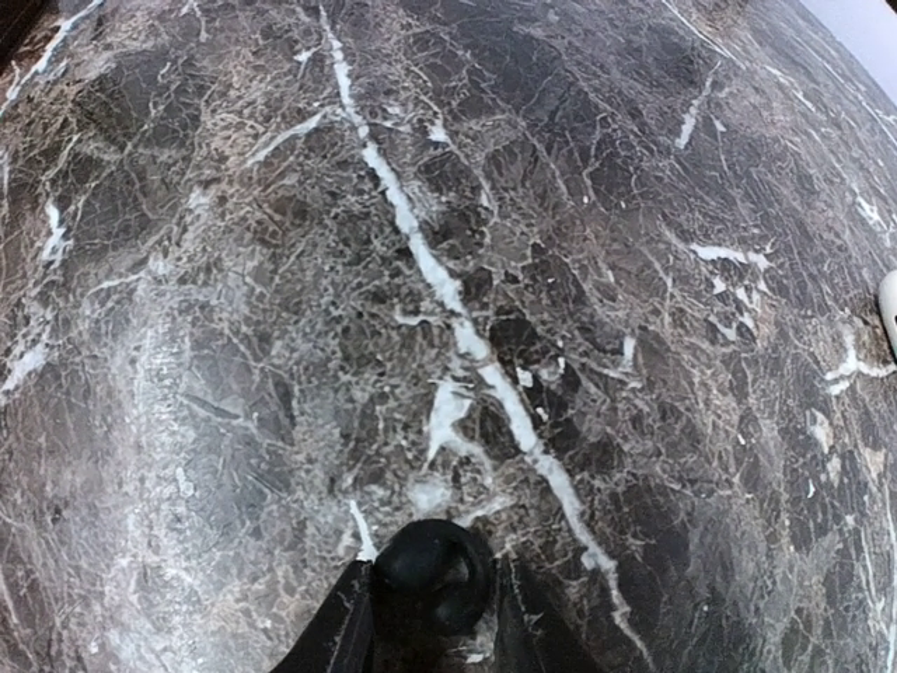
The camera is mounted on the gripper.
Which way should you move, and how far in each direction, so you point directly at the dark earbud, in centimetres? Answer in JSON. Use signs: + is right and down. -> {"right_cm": -0.3, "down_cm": -0.6}
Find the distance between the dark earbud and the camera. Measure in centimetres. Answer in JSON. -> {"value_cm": 9.4}
